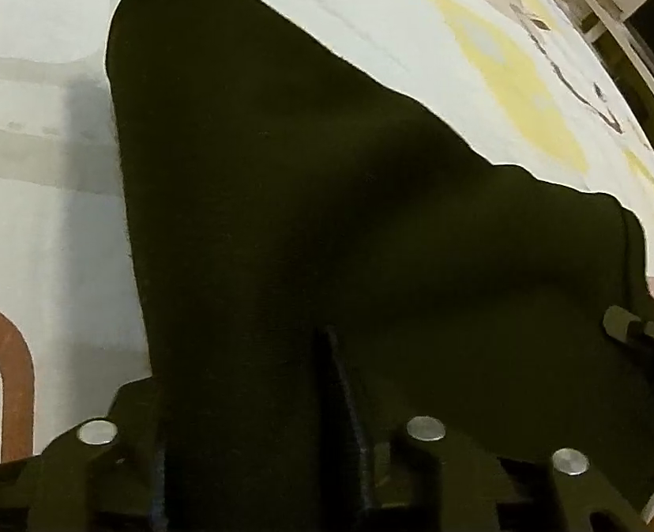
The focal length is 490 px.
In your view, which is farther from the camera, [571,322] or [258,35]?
[571,322]

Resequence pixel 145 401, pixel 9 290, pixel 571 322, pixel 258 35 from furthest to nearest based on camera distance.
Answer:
pixel 571 322 → pixel 258 35 → pixel 9 290 → pixel 145 401

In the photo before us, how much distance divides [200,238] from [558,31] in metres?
0.959

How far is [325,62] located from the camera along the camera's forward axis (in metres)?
0.150

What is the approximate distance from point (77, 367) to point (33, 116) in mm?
87

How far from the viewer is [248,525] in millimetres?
92

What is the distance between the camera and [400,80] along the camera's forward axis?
0.288 meters

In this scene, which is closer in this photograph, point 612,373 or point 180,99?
point 180,99

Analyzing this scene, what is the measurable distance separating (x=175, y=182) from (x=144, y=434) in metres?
0.062

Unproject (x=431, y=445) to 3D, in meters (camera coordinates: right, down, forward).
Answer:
(0.019, 0.031, 0.079)

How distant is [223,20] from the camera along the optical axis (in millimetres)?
128

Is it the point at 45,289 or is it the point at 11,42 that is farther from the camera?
the point at 11,42

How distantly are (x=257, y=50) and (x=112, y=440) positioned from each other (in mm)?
112

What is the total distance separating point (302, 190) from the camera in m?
0.126

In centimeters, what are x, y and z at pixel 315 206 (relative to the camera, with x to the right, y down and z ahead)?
(-0.3, -1.6, 12.8)

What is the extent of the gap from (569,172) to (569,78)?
310 mm

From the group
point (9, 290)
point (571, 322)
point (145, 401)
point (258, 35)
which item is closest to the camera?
point (145, 401)

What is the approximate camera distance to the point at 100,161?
14.5cm

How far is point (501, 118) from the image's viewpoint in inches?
14.41

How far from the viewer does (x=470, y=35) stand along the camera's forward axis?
43.2 cm

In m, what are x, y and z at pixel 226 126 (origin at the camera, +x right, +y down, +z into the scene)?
(-0.026, -0.036, 0.118)

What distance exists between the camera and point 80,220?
0.438ft

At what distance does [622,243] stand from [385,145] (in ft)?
0.692
